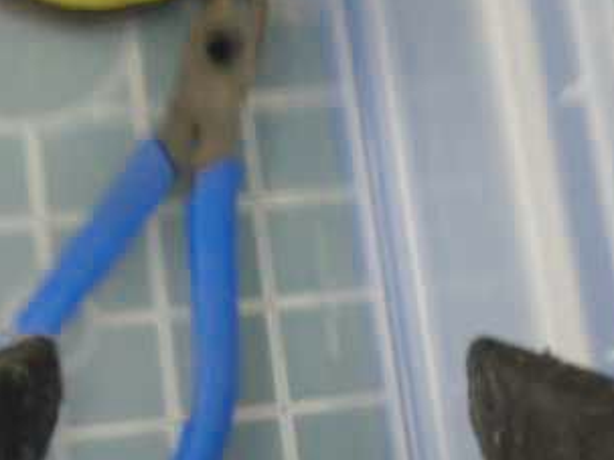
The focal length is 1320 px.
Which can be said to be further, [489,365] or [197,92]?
[197,92]

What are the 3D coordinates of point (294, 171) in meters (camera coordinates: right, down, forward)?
(-0.003, -0.014, 0.319)

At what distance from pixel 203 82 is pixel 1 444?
183mm

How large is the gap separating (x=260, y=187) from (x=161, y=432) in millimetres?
63

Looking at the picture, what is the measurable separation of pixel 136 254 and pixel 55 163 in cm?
2.9

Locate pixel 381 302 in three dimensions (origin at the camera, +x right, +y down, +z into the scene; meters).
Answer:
(0.018, 0.017, 0.313)

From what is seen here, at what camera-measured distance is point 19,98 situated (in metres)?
0.315

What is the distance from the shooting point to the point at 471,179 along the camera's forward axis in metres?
0.320

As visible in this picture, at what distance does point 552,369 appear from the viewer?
135 millimetres

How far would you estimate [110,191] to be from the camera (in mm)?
301

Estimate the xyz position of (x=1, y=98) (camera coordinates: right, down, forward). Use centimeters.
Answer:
(-7.3, -3.1, 31.4)

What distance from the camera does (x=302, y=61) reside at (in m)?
0.325

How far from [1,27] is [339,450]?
130mm

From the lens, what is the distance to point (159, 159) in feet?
0.991

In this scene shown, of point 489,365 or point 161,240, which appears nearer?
point 489,365

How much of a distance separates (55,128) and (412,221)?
0.088 meters

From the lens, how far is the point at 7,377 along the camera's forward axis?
0.440 feet

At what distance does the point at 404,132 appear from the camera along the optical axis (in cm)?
32.2

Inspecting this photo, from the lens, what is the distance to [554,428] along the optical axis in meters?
0.125

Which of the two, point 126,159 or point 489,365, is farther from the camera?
point 126,159

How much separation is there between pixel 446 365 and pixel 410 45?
0.079 m
